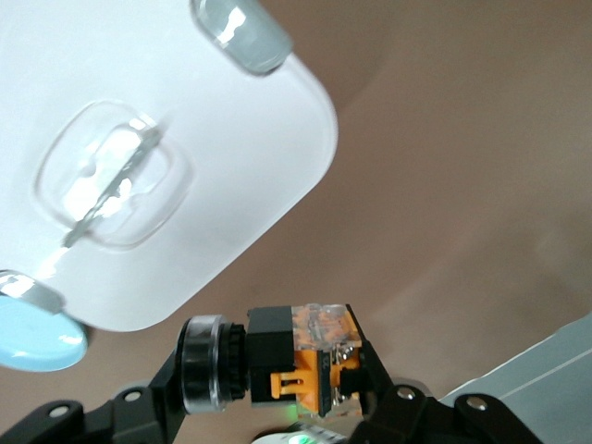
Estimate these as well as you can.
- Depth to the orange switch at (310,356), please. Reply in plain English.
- The distance between the lens and the orange switch at (310,356) is 124 mm.
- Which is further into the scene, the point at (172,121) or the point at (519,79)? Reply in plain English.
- Checking the point at (172,121) against the point at (519,79), the farther from the camera turns out to be the point at (519,79).
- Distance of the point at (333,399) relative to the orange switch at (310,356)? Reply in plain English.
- The segment joining the orange switch at (310,356) and the point at (333,399) has a length of 19 mm.
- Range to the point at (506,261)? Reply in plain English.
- Looking through the camera, the point at (506,261) is about 564 mm away.
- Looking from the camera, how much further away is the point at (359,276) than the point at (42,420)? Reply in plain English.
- Relative to the point at (42,420), the point at (359,276) is further back by 463 mm.
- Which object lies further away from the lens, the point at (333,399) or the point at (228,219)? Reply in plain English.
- When the point at (333,399) and the point at (228,219) are compared by camera distance, the farther is the point at (228,219).
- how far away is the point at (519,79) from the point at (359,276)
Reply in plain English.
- The 3D distance between the point at (359,276) and the point at (519,79) comes to 332 mm.
